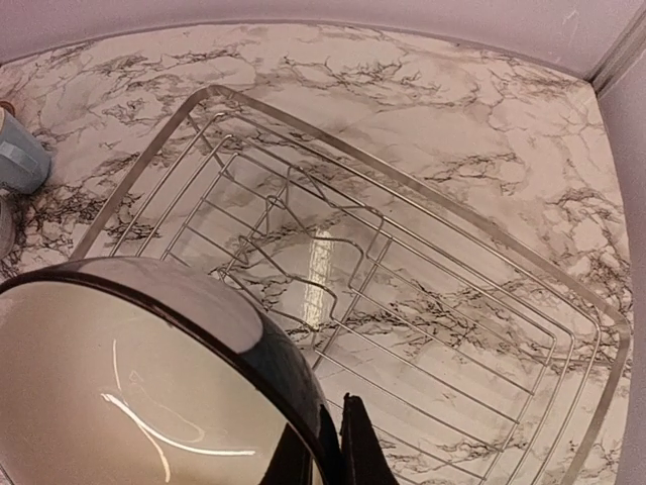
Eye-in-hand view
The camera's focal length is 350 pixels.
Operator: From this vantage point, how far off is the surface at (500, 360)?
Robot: Roughly 28.9 cm from the viewpoint.
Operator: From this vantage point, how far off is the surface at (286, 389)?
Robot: Roughly 6.4 cm from the viewpoint.
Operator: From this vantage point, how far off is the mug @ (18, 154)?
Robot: Roughly 27.1 cm from the viewpoint.
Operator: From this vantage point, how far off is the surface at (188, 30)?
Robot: Roughly 42.6 cm from the viewpoint.
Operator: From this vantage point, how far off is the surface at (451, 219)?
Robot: Roughly 33.1 cm from the viewpoint.
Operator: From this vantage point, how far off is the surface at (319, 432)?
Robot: Roughly 6.9 cm from the viewpoint.
